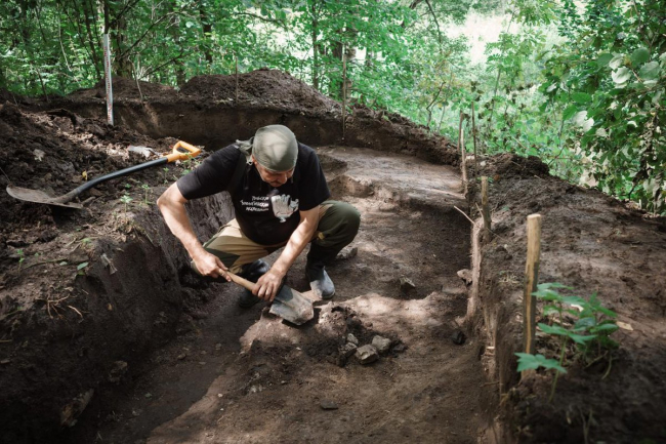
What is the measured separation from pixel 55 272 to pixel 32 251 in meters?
0.30

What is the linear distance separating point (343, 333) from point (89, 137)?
326cm

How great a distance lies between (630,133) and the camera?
10.1 feet

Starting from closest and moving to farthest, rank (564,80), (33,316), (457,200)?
1. (33,316)
2. (564,80)
3. (457,200)

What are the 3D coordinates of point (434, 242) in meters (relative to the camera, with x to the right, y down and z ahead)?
(0.98, 0.20, 4.30)

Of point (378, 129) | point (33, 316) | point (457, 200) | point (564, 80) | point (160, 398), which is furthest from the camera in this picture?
point (378, 129)

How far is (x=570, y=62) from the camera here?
10.3 ft

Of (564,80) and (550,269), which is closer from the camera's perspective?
(550,269)

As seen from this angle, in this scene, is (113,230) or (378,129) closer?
(113,230)

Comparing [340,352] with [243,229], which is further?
[243,229]

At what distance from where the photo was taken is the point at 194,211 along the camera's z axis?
3961 mm

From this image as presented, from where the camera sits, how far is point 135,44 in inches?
273

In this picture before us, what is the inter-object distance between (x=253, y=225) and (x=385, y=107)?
5.64 m

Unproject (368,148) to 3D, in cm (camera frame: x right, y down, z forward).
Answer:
(53, -110, 666)

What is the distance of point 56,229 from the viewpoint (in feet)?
9.36

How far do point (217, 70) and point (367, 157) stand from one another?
361 centimetres

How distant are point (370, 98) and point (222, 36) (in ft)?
9.51

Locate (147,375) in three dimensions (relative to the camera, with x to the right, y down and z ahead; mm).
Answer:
(-1157, 957, 2785)

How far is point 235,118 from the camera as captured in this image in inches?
266

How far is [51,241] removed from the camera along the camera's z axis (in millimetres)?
2721

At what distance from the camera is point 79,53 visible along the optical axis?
25.0 feet

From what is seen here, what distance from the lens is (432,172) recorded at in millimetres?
5793

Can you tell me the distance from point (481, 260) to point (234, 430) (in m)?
1.82
